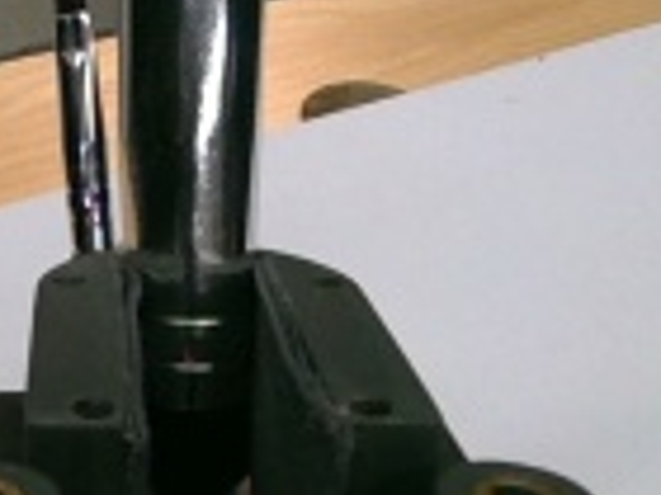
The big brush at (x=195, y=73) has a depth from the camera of 8.7cm.
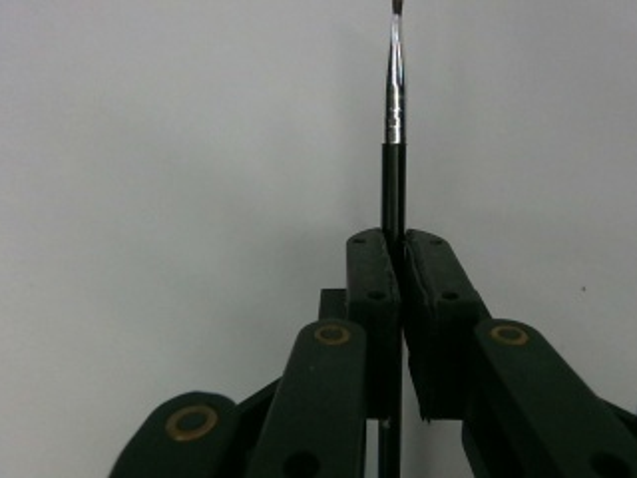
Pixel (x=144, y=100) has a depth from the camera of 13.5cm.
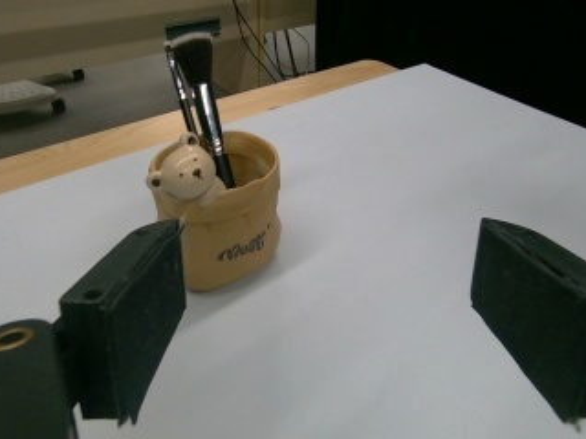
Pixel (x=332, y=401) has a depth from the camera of 21.0cm.
